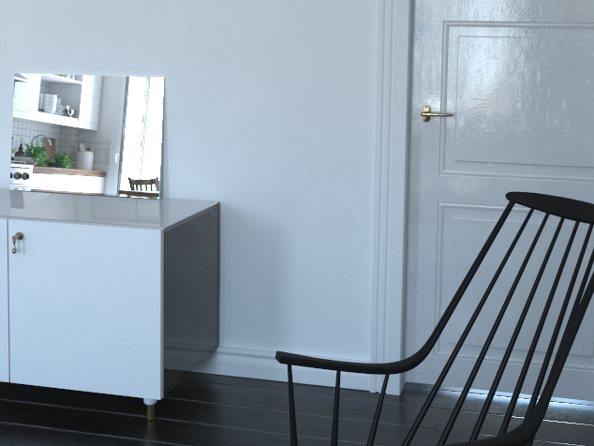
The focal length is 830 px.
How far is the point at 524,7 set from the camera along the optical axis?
9.92 ft

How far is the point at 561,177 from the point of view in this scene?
3115 millimetres

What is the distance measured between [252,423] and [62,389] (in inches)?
33.0

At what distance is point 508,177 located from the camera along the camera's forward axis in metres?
3.18

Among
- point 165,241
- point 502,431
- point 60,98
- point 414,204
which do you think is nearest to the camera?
point 502,431

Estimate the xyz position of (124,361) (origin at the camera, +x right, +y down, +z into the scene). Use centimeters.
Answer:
(-61, 48, 309)

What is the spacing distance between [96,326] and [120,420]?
372 mm

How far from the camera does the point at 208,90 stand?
11.1ft

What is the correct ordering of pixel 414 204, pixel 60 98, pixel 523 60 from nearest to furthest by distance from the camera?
1. pixel 523 60
2. pixel 414 204
3. pixel 60 98

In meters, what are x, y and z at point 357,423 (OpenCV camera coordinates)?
(0.23, 0.73, 3.14)

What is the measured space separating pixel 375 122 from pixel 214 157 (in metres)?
0.70

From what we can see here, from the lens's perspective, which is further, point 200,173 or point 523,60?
point 200,173

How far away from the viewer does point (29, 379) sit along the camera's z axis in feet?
10.5

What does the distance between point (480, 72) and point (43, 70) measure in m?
1.86

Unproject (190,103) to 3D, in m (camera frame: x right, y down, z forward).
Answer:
(-0.44, -0.50, 3.43)

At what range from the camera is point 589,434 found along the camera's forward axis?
3.04 meters

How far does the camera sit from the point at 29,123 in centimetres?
363

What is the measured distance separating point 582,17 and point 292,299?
1.61m

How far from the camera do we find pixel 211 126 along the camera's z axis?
11.2 feet

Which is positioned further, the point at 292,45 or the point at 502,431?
the point at 292,45

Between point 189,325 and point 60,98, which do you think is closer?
point 60,98

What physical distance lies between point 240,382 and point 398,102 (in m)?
1.32

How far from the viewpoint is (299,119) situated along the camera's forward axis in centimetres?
331
